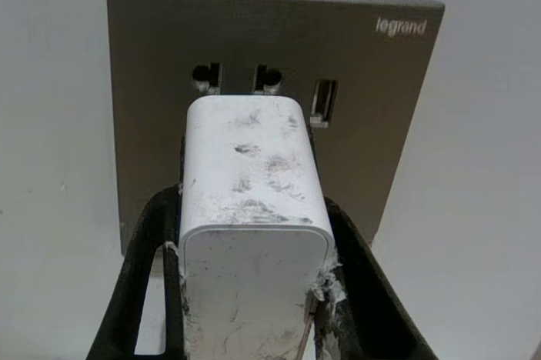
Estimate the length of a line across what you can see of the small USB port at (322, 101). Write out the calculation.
Actual span ~ 1.4 cm
Endpoints: (318, 128), (327, 79)
Apparent span = sqrt((327 - 318)**2 + (128 - 79)**2) = 50 px
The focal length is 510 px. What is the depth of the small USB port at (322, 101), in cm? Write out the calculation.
Distance from the camera = focal length * actual span / apparent span = 510 * 1.4 / 50 = 14.3 cm
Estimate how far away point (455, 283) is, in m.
0.188
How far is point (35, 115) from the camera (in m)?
0.155
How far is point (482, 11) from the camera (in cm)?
14.0
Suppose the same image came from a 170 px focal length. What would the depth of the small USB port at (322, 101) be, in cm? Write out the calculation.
Distance from the camera = focal length * actual span / apparent span = 170 * 1.4 / 50 = 4.8 cm
